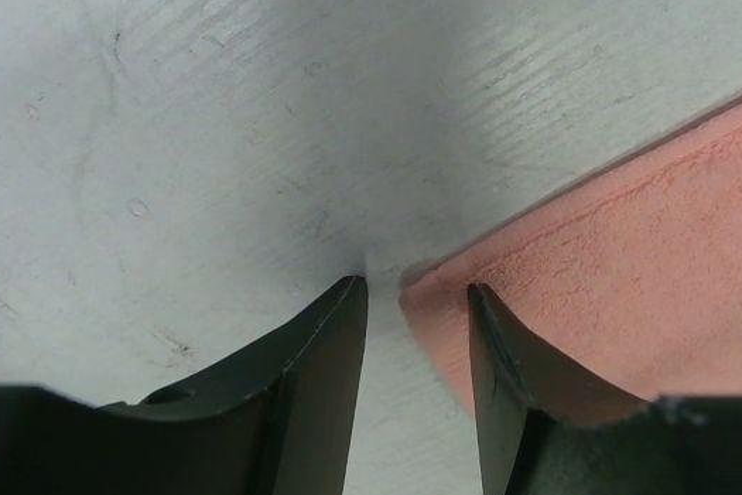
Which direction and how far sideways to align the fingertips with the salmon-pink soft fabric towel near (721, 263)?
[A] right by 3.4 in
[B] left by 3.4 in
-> A
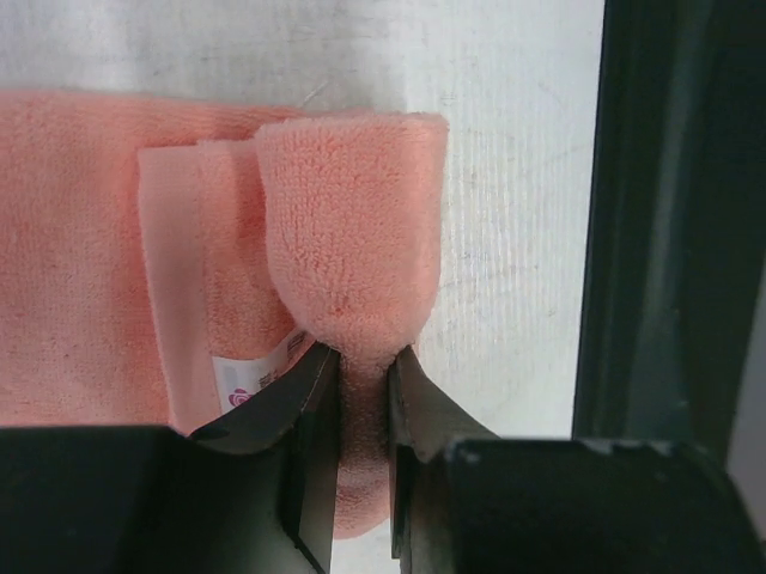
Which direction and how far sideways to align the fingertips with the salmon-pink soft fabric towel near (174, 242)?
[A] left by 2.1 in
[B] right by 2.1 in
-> A
